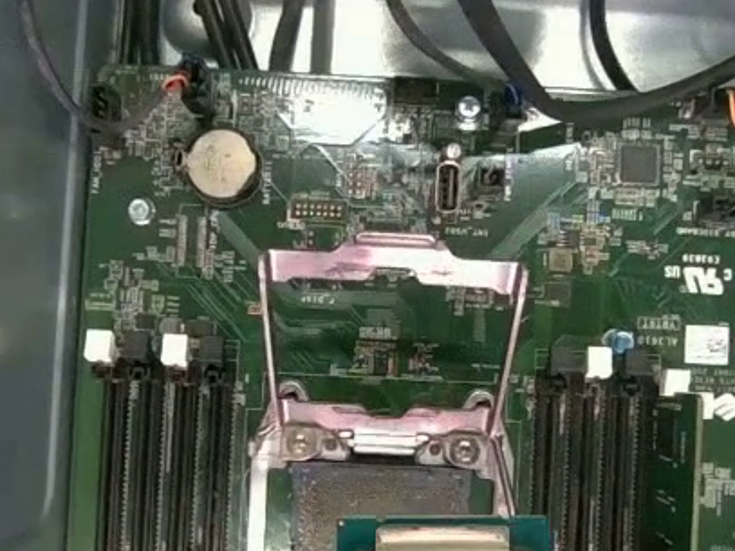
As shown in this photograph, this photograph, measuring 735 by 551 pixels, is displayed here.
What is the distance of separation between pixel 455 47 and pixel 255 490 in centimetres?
15.1

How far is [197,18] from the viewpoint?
23.8cm

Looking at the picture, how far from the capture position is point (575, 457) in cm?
20.2

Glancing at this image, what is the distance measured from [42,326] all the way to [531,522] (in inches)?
5.48

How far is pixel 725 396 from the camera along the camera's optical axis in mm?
205

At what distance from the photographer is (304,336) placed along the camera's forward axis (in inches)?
8.32

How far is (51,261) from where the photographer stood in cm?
20.2

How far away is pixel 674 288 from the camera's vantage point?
210 millimetres

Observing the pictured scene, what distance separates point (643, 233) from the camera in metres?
0.212

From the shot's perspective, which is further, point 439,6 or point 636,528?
point 439,6

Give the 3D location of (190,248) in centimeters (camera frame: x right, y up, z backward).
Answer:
(-5.2, 0.8, -21.5)

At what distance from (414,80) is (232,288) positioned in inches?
3.20

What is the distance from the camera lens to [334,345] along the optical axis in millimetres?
211

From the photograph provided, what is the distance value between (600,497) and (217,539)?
0.112 m

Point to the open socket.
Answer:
[367,508]

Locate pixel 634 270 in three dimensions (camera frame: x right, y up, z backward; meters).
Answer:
(0.080, 0.002, -0.211)

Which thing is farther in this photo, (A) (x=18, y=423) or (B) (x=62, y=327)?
(B) (x=62, y=327)

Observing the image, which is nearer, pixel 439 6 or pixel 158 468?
pixel 158 468
